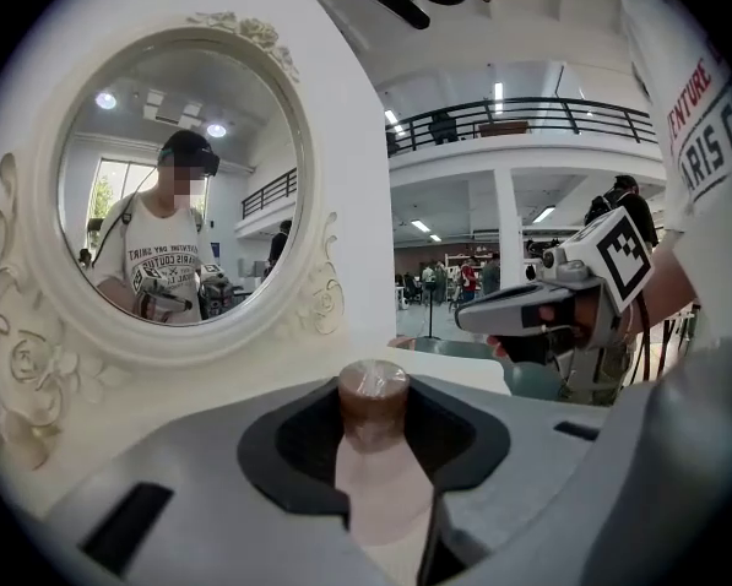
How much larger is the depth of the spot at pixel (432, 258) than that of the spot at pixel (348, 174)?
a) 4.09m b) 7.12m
a)
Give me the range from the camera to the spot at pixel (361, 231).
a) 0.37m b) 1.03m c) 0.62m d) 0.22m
c)
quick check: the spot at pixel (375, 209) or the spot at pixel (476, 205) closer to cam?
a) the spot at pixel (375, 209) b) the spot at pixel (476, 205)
a)
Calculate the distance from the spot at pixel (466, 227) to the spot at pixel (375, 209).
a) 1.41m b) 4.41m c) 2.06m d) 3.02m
b)
